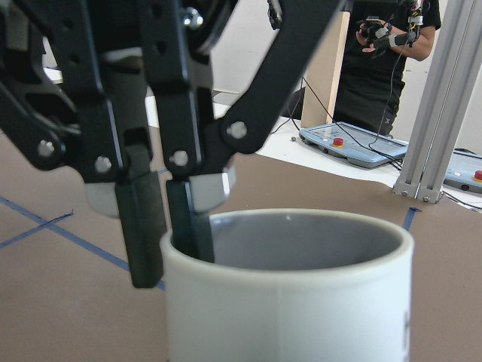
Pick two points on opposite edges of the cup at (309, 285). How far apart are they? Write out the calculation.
Real size ~ 7.4 cm
Edges: (166, 285), (410, 285)
Size in pixels = 410 - 166 = 244 px
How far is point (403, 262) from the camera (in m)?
0.101
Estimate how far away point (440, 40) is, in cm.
47.1
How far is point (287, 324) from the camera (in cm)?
8.9
